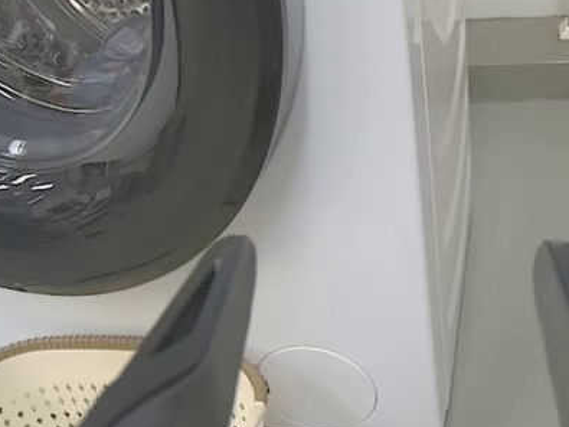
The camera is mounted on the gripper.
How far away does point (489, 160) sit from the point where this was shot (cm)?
Estimated at 103.1 cm.

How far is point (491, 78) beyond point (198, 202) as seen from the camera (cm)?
Approximately 68.0 cm.

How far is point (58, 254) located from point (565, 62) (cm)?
About 87.7 cm apart.

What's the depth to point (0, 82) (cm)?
Estimated at 57.0 cm.

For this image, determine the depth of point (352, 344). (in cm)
56.9 cm or so.

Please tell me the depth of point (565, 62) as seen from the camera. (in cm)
Estimated at 109.6 cm.

